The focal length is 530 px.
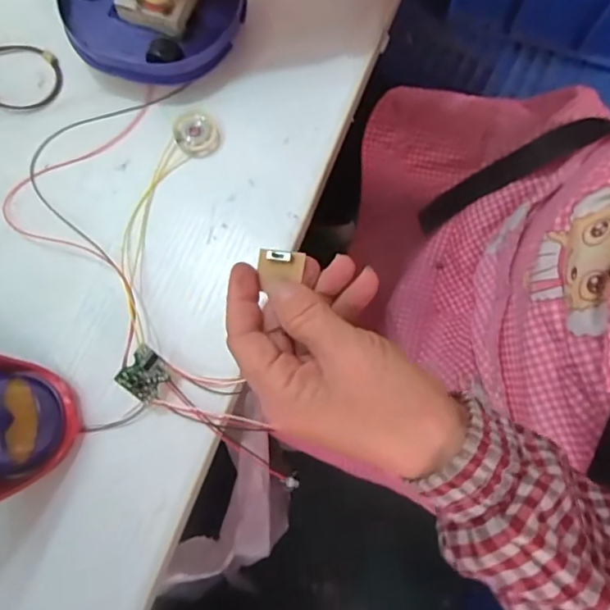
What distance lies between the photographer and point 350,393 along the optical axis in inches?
8.90

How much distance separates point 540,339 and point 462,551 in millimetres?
186

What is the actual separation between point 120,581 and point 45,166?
0.25 metres

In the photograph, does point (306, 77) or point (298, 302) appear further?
point (306, 77)

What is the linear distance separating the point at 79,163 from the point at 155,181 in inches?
1.96

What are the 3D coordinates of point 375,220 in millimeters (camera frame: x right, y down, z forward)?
(80, -96, 598)

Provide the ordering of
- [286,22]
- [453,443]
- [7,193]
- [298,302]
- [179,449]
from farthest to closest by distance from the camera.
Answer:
[286,22]
[7,193]
[179,449]
[298,302]
[453,443]

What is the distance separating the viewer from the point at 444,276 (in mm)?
536

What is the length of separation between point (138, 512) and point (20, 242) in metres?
0.18

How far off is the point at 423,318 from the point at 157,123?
1.017ft

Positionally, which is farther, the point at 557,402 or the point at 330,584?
the point at 330,584

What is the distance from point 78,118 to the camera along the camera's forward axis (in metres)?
0.34

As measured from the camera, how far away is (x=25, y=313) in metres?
0.32

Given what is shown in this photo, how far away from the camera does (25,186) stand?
0.33 m

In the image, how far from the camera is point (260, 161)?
33.2 cm

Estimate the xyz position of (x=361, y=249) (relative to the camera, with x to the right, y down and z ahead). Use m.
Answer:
(0.065, -0.064, 0.611)

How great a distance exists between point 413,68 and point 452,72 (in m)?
0.06

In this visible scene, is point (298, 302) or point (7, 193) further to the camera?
point (7, 193)

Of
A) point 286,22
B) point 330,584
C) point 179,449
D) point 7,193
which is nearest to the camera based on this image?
point 179,449

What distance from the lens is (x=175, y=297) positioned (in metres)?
0.32

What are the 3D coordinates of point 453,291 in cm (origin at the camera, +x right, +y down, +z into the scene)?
(14.9, -1.4, 53.0)

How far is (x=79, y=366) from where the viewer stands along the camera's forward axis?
309mm

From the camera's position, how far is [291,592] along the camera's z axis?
2.968 feet
